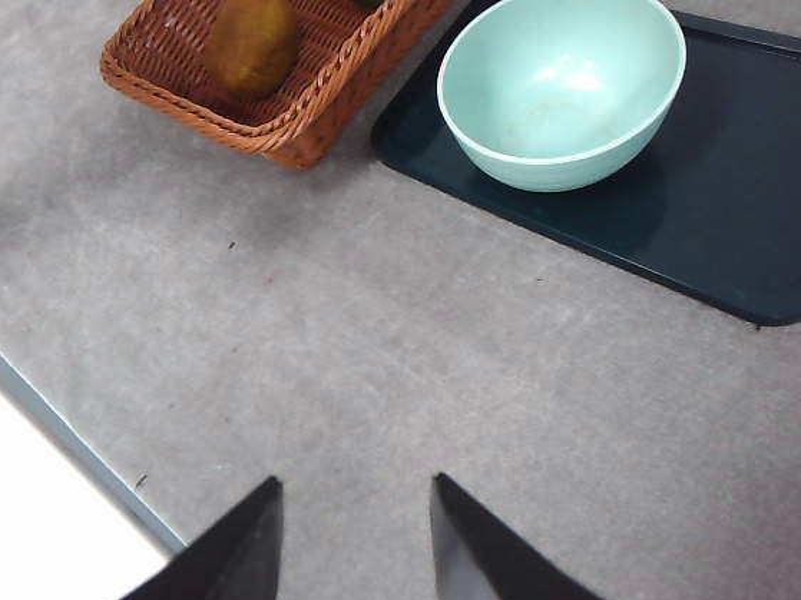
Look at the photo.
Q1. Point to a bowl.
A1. 560,85

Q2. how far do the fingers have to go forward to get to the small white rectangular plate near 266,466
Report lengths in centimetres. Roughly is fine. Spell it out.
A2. no small white rectangular plate in view

